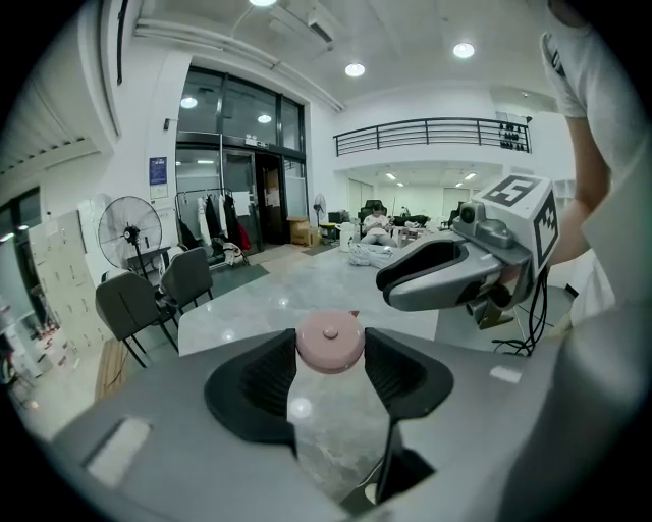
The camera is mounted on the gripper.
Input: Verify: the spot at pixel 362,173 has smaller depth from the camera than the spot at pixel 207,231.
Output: no
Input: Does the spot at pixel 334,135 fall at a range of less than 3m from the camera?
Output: no
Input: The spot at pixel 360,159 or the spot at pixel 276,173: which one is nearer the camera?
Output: the spot at pixel 276,173
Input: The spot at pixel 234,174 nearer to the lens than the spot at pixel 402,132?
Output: yes
